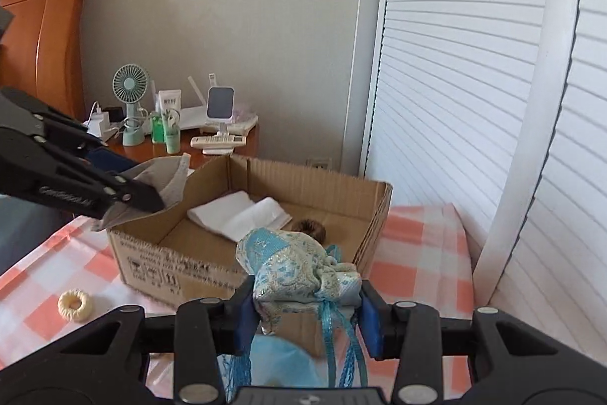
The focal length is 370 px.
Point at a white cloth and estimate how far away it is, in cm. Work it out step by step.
Position in the image: (237, 215)
Edge pixels: (203, 227), (278, 203)
Span in pixels = √((278 - 203)² + (227 - 203)²) = 79 px
Actual span ≈ 10.7 cm
Depth = focal length · actual span / span in pixels = 370 · 10.7 / 79 = 50.1 cm
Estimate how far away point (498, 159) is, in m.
0.466
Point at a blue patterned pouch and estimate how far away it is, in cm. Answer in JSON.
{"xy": [292, 270], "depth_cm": 13.2}
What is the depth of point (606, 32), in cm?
21.7
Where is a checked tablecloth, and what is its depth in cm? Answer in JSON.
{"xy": [23, 283], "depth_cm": 35.7}
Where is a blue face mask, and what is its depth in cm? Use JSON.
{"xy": [282, 362], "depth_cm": 26.4}
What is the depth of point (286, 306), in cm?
13.0
